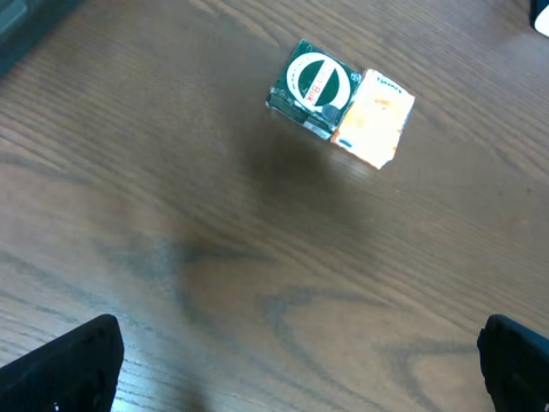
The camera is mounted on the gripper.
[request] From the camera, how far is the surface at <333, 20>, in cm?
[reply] 36 centimetres
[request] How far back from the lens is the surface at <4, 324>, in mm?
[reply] 238 millimetres
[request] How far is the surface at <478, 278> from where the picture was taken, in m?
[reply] 0.33 metres
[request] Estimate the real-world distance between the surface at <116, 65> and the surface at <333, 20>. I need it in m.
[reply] 0.20 metres
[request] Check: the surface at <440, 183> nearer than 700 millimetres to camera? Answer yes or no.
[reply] yes
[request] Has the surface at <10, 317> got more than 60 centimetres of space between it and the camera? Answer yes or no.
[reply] no
